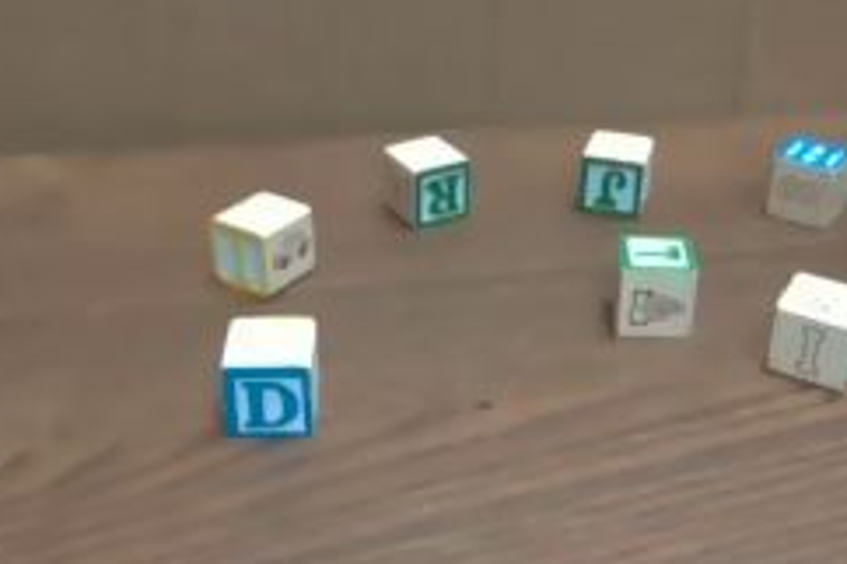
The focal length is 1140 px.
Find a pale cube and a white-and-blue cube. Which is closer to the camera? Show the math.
Pale cube: at (264, 229), depth ≈ 45.7 cm
White-and-blue cube: at (271, 359), depth ≈ 37.8 cm
Depths: 37.8 < 45.7
Answer: white-and-blue cube
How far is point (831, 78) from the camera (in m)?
0.668
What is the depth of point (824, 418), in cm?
41.1
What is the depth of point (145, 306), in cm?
46.1
